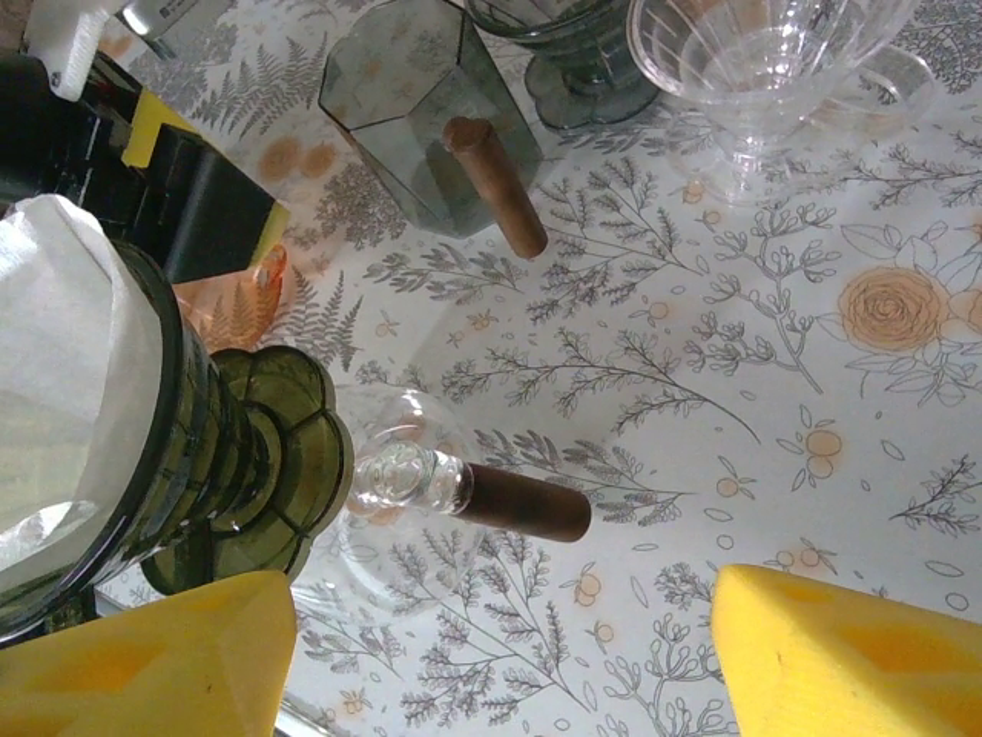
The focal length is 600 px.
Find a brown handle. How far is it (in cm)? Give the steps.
Location: (522, 502)
Opposite edges: (520, 534), (534, 479)
Apparent span = √((534 − 520)² + (534 − 479)²) = 57 px
Real span ≈ 2.1 cm
Distance = focal length × real span ÷ apparent span = 600 × 2.1 ÷ 57 = 22.1 cm
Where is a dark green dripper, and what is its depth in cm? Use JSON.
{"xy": [230, 461], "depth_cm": 16.6}
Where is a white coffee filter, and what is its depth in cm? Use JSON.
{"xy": [62, 401], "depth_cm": 18.5}
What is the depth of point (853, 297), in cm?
26.0
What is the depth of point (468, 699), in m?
0.270
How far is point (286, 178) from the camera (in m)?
0.438
